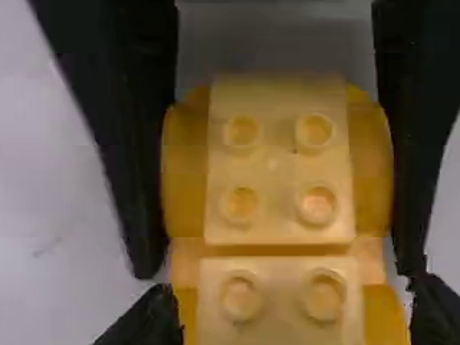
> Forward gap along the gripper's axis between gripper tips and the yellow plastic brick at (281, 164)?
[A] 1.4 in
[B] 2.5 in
[A] 1.4 in
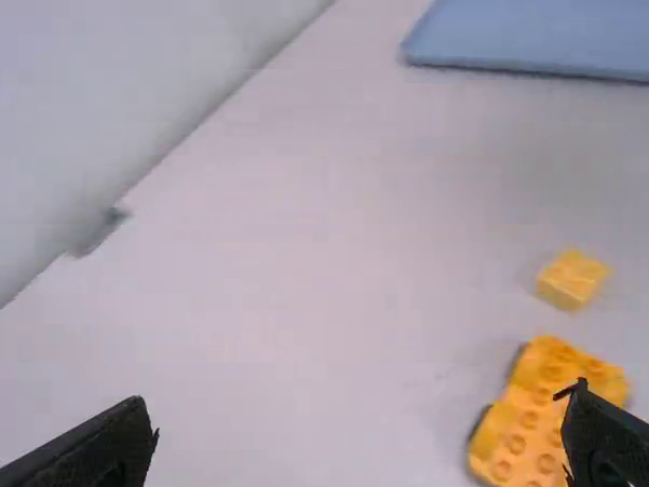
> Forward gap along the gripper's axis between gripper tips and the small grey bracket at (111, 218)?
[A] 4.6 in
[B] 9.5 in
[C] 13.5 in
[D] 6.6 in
[C] 13.5 in
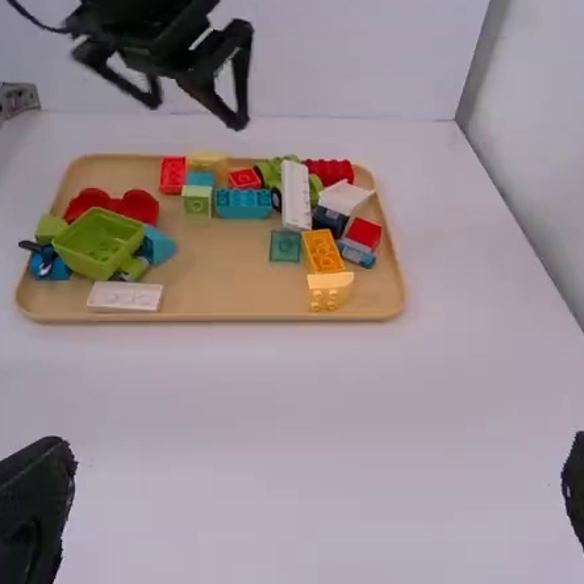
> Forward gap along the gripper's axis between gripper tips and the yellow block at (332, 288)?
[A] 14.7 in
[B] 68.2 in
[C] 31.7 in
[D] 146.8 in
[A] 14.7 in
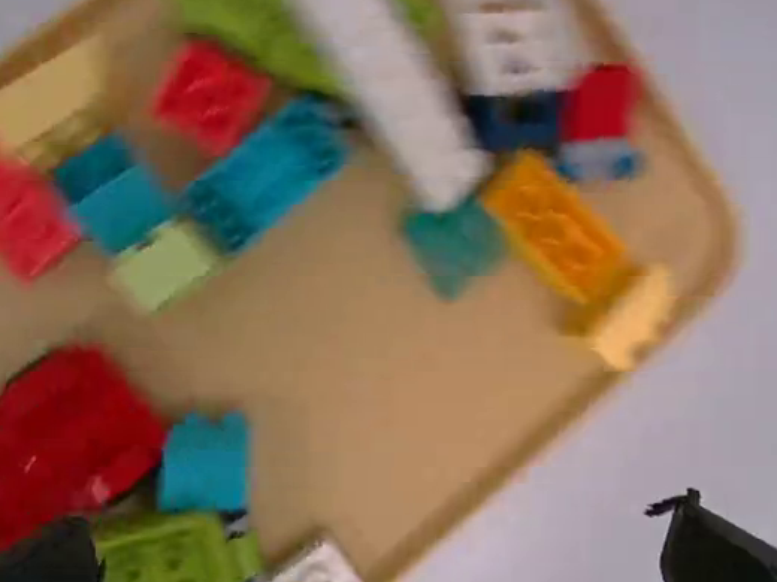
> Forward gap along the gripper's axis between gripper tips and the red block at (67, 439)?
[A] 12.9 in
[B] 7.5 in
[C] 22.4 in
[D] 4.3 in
[D] 4.3 in
